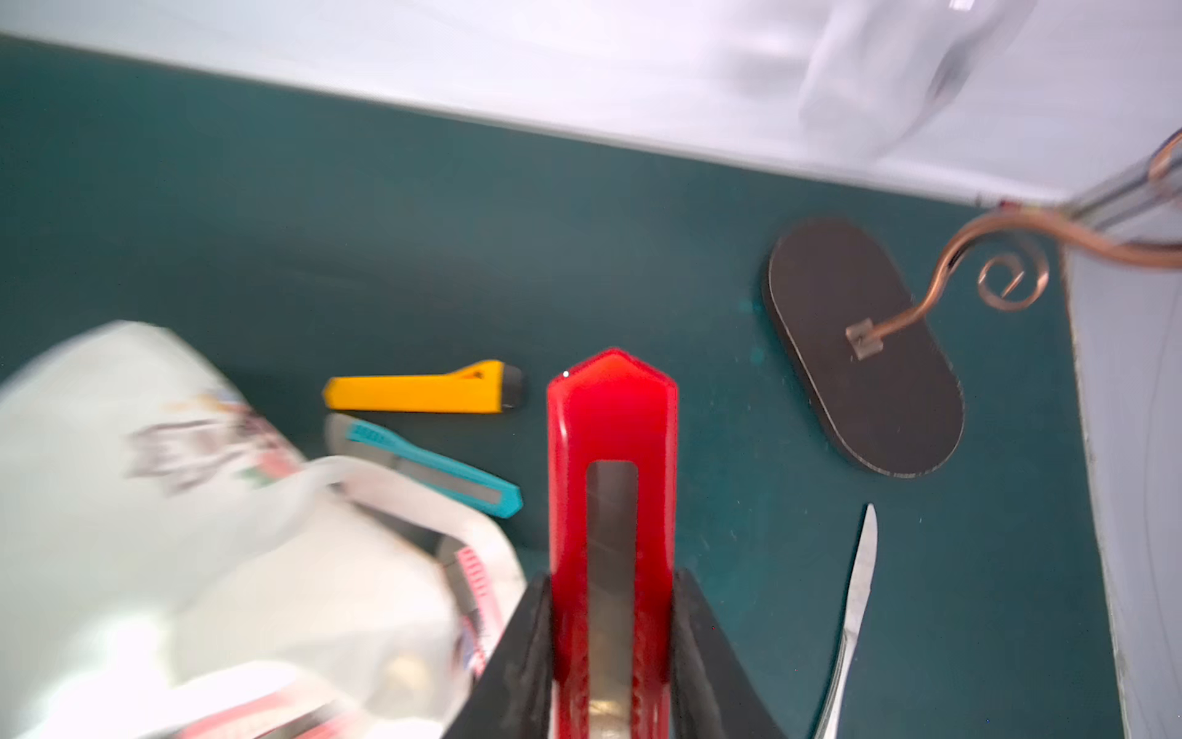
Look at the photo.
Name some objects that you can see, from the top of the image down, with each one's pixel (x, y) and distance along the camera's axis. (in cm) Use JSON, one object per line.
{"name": "yellow box cutter", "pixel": [487, 386], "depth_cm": 31.5}
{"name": "copper metal stand", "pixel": [881, 387], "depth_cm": 35.3}
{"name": "silver butter knife", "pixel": [858, 592], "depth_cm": 33.1}

